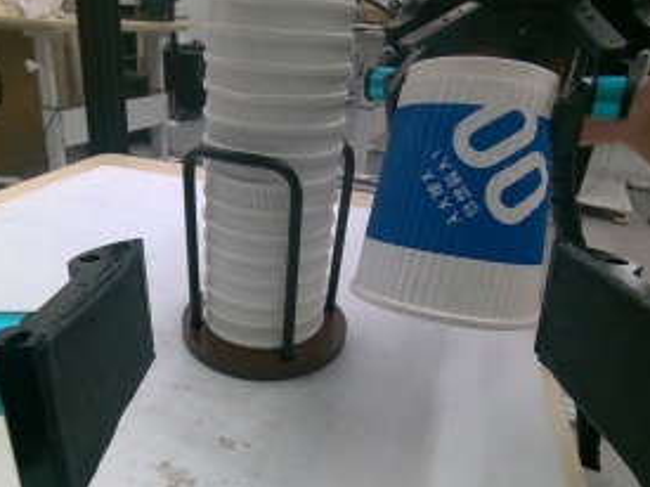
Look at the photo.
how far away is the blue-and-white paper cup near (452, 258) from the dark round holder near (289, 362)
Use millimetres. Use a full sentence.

The distance from the dark round holder near (289, 362) to the blue-and-white paper cup near (452, 258) is 148 millimetres.

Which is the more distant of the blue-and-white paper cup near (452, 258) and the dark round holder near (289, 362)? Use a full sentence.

Comparing the dark round holder near (289, 362) and the blue-and-white paper cup near (452, 258), the more distant object is the dark round holder.

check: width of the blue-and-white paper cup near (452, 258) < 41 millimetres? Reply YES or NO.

NO

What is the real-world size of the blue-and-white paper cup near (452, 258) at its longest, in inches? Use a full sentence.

In the real world, the longest dimension of the blue-and-white paper cup near (452, 258) is about 3.6 inches.

